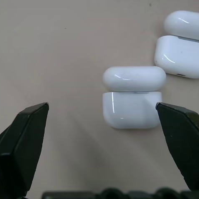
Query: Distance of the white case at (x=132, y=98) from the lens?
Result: 133 millimetres.
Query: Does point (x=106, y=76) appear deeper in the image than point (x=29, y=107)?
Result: Yes.
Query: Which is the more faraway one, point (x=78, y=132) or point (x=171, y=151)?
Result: Point (x=78, y=132).
